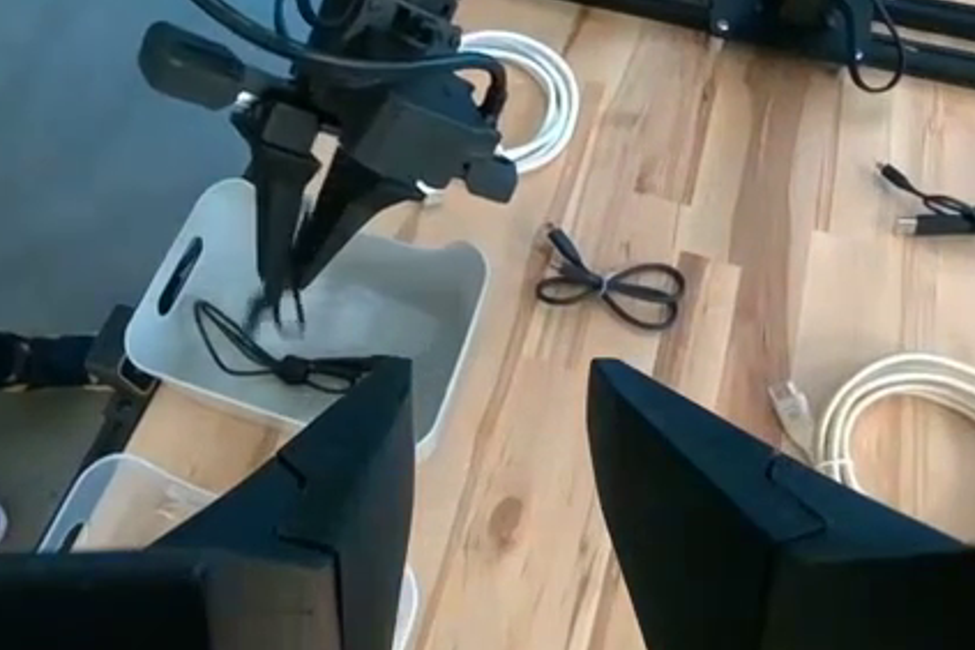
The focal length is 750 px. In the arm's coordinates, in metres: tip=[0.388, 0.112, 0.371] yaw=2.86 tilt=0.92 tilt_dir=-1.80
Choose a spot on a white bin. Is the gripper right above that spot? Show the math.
White bin: pixel (392, 300)
Going straight down, the gripper lands at: (502, 638)
Offset right in the picture: about -0.070 m
Offset up in the picture: about 0.214 m
Picture right, in the arm's axes = (cos(yaw), sin(yaw)) = (cos(2.86), sin(2.86)) = (-0.961, 0.278)
Picture up, in the arm's axes = (-sin(yaw), cos(yaw)) = (-0.278, -0.961)
Move = offset right * picture right + offset up * picture up = -0.070 * (-0.961, 0.278) + 0.214 * (-0.278, -0.961) = (0.008, -0.225) m
New position = tip + move = (0.388, 0.112) + (0.008, -0.225) = (0.396, -0.113) m
Length of the move = sqrt(0.008^2 + (-0.225)^2) = 0.225 m
Lined up (within 0.02 m)? 0.225 >= 0.02, so no
